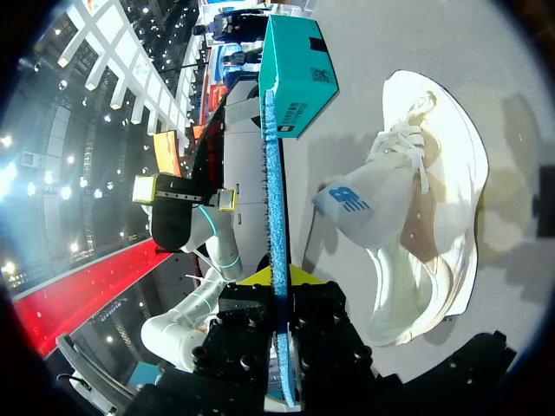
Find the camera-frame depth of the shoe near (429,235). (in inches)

3.7

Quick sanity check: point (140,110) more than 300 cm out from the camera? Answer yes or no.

yes

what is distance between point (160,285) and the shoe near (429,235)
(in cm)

727.8

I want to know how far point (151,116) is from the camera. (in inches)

183.2

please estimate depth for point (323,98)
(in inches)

15.4

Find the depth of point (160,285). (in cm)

500.9

